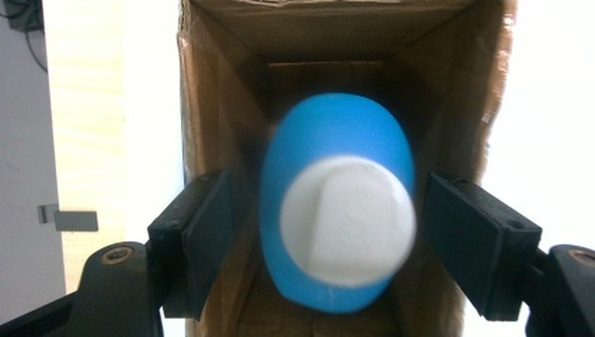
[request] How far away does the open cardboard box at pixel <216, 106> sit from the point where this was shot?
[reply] about 117 millimeters
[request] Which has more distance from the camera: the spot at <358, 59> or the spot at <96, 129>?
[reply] the spot at <96, 129>
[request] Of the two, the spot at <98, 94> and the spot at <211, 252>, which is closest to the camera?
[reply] the spot at <211, 252>
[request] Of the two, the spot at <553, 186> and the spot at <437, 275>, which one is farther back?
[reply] the spot at <553, 186>
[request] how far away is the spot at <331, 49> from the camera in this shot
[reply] about 190 millimeters
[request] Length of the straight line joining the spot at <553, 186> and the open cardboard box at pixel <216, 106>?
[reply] about 285 millimeters
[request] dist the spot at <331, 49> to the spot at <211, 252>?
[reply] about 154 millimeters
